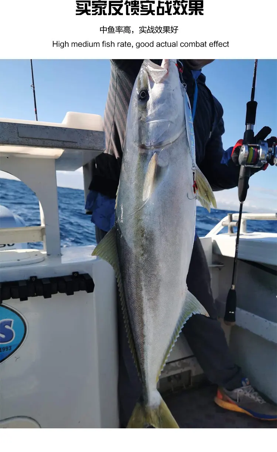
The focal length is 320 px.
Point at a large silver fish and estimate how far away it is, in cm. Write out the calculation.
Location: (155, 228)
Edges: (149, 423), (166, 60)
Size in the image = sqrt((166 - 149)^2 + (423 - 60)^2) = 363 px
Physical size ≈ 97.6 cm
Distance = focal length * physical size / size in the image = 320 * 97.6 / 363 = 86.0 cm
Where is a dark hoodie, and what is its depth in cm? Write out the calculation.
Location: (117, 137)
Edges: (92, 167), (221, 108)
Size in the image = sqrt((221 - 92)^2 + (167 - 108)^2) = 142 px
Physical size ≈ 56.8 cm
Distance = focal length * physical size / size in the image = 320 * 56.8 / 142 = 128.0 cm
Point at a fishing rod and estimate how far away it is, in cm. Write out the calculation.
Location: (34, 90)
Edges: (30, 60), (36, 120)
Size in the image = sqrt((36 - 30)^2 + (120 - 60)^2) = 60 px
Physical size ≈ 36.6 cm
Distance = focal length * physical size / size in the image = 320 * 36.6 / 60 = 195.2 cm
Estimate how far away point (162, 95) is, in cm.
84.5
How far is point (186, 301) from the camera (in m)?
0.908
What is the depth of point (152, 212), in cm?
83.9
